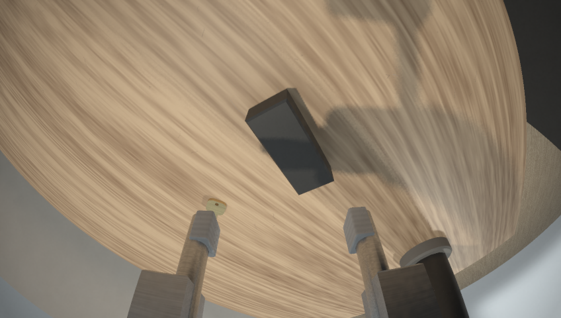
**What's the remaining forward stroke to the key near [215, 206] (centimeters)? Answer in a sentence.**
Moving straight along its axis, the tool tip reaches the level of the key near [215, 206] after 8.6 centimeters.

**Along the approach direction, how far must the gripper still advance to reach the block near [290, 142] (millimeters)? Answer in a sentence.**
To be level with the block near [290, 142], the gripper must still advance 65 millimeters.

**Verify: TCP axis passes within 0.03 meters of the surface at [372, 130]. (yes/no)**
no

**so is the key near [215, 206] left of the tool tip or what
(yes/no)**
yes

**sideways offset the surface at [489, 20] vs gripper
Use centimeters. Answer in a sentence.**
Seen from the wrist camera, the surface at [489, 20] is offset from the fingertips by 17.5 centimeters to the right.

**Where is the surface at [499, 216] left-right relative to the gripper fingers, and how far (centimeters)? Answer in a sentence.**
The TCP must translate sideways to align with the surface at [499, 216], by 38.1 centimeters to the right.

